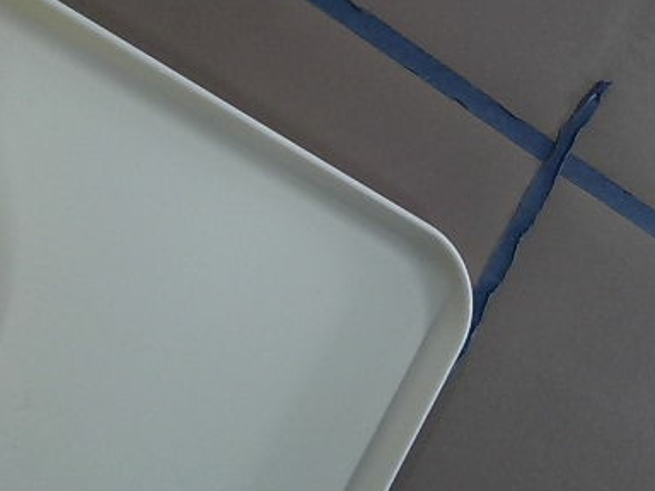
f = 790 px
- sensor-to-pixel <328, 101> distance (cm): 29.3
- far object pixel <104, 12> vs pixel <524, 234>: pixel <524, 234>
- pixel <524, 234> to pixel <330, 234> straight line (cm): 8.1
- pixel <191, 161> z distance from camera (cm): 28.2
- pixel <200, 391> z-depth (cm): 28.8
